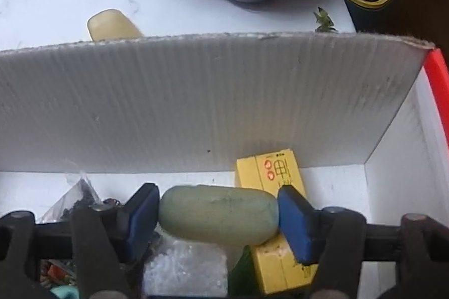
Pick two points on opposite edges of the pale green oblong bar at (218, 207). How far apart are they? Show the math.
Real size ≈ 2.3 cm
Edge pixels: (216, 244), (220, 186)
Size in the image = sqrt((220 - 216)^2 + (244 - 186)^2) = 58 px
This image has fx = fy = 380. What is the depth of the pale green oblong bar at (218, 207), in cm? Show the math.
Distance = focal length * real size / size in the image = 380 * 2.3 / 58 = 15.1 cm
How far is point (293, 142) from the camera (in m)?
0.19
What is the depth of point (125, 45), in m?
0.14
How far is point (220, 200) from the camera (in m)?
0.14
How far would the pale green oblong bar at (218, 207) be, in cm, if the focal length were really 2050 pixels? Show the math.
Distance = focal length * real size / size in the image = 2050 * 2.3 / 58 = 81.3 cm
